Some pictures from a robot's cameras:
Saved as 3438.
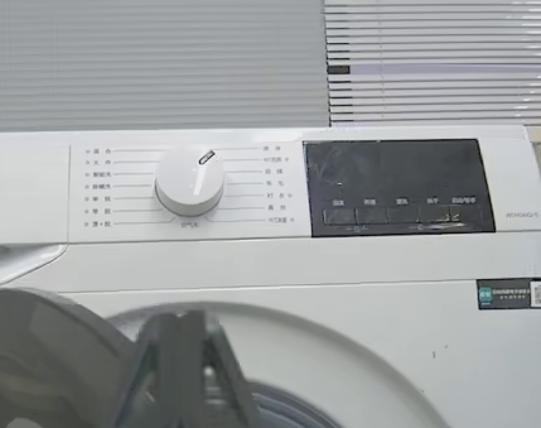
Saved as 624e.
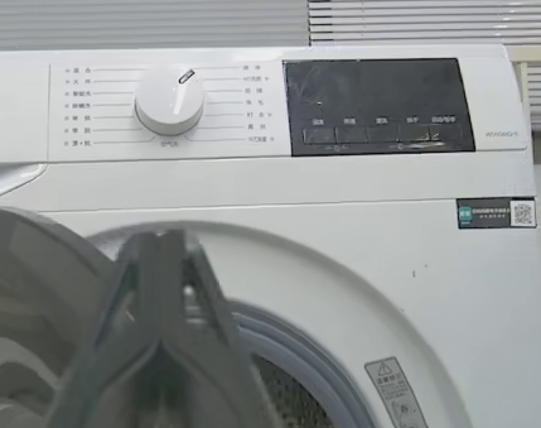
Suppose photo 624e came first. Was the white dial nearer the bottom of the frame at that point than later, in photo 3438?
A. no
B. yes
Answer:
A. no
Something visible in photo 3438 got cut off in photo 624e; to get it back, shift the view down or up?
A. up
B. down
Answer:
A. up
